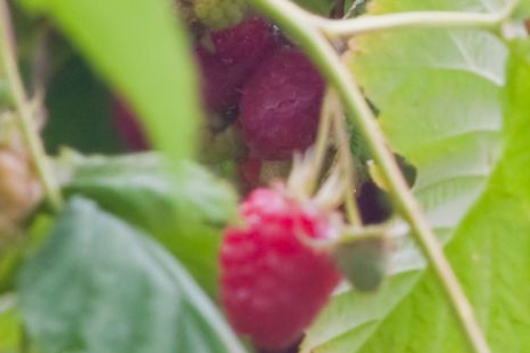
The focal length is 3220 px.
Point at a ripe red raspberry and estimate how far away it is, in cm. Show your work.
Pixel: (276, 267)
Edges: (269, 352), (282, 189)
Apparent span = √((282 − 269)² + (352 − 189)²) = 164 px
Physical span ≈ 2.2 cm
Distance = focal length × physical span ÷ apparent span = 3220 × 2.2 ÷ 164 = 43.2 cm
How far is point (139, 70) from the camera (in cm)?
35.1
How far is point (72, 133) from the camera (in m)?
0.63
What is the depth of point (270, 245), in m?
0.44
